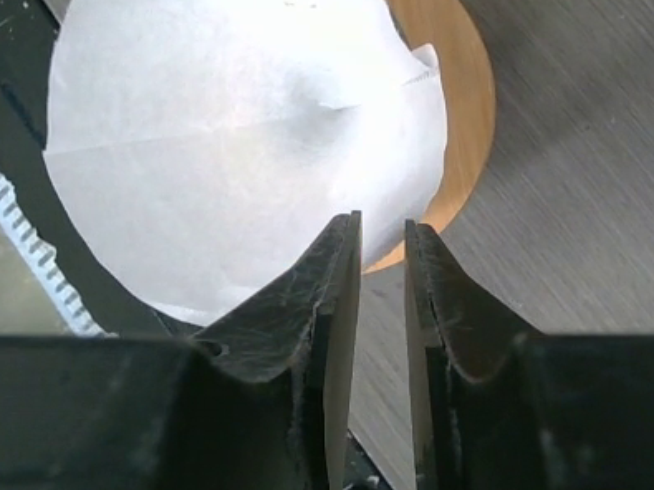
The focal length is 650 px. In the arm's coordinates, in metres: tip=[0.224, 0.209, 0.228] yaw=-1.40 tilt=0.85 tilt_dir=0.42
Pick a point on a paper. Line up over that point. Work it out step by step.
Paper: at (240, 100)
Spot straight below the gripper: (383, 232)
Gap right in the picture ≈ -0.032 m
Gap up in the picture ≈ 0.031 m
Picture right, in the arm's axes = (cos(yaw), sin(yaw)) = (cos(-1.40), sin(-1.40)) = (0.170, -0.985)
Picture up, in the arm's axes = (-sin(yaw), cos(yaw)) = (0.985, 0.170)
Move = gap right · picture right + gap up · picture up = -0.032 · (0.170, -0.985) + 0.031 · (0.985, 0.170) = (0.025, 0.037) m
Goal = tip + move = (0.224, 0.209) + (0.025, 0.037) = (0.249, 0.246) m
Distance to move = √(0.025² + 0.037²) = 0.045 m
Lined up before the move (within 0.02 m)? 0.045 ≥ 0.02, so no
